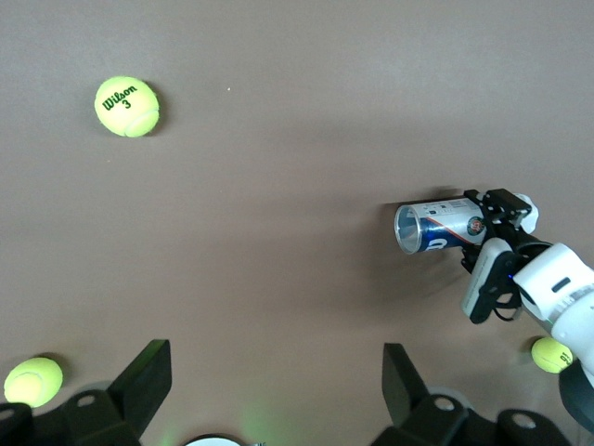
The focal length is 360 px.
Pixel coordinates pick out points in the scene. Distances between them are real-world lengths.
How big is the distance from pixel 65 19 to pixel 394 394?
1.677 ft

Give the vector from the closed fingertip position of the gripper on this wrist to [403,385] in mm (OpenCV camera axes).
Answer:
(44, -10, -46)

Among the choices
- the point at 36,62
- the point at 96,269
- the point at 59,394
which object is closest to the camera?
the point at 36,62

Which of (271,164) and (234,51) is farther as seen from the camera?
(271,164)

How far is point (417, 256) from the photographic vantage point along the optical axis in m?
0.615

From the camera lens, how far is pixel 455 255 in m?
0.631

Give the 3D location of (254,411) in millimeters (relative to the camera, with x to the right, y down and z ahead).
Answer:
(-82, 335, 651)

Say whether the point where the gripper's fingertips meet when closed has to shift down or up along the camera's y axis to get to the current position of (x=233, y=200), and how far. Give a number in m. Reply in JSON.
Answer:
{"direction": "up", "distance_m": 0.101}

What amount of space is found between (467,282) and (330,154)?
1.171 feet

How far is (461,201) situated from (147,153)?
45.9 cm

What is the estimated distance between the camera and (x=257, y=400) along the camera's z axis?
0.644 metres

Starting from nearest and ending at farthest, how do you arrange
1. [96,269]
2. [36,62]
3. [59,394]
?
1. [36,62]
2. [96,269]
3. [59,394]

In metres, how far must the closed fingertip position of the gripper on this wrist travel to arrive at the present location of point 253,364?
0.491

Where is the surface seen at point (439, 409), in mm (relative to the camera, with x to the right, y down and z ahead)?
(40, 52, 101)

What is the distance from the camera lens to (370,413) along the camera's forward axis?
713mm

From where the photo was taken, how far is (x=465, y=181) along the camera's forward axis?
587 millimetres

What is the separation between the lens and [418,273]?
2.057ft

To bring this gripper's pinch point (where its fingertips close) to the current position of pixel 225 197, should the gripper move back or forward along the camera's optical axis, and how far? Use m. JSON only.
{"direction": "forward", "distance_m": 0.351}

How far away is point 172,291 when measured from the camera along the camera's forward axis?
1.786 ft

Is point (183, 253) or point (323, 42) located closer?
point (323, 42)

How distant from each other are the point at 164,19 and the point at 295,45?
16.3cm

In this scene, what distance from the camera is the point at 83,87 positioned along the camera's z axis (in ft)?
1.431

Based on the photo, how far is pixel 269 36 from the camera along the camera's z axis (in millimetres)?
460

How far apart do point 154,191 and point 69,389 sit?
0.354 meters

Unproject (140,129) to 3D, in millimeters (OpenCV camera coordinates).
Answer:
(-187, -114, 421)

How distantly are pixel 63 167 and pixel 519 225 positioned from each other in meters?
0.593
